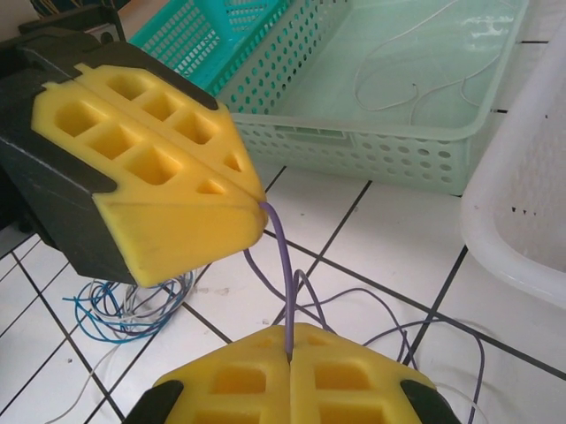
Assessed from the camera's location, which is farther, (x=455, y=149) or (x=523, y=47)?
(x=523, y=47)

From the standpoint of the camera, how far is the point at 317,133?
28.3 cm

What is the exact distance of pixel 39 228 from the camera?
0.373 ft

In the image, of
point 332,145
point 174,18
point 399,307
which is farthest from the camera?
point 174,18

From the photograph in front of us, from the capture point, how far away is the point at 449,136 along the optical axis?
0.22m

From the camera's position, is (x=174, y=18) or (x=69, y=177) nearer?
(x=69, y=177)

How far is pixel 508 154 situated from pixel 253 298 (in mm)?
218

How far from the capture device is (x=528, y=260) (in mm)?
140

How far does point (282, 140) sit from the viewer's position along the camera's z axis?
333 millimetres

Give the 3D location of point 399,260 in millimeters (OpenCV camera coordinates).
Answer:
(91, 35, 273)

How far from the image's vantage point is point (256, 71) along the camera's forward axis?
1.289 ft

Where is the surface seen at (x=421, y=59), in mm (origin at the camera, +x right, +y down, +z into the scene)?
(158, -178, 395)

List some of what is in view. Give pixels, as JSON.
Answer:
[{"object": "thin purple cable", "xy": [285, 265]}]

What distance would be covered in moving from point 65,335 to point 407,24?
545 millimetres

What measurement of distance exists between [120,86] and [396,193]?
0.842 feet

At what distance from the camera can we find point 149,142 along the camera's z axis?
0.293 ft

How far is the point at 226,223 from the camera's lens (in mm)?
90

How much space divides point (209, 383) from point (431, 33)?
1.545ft
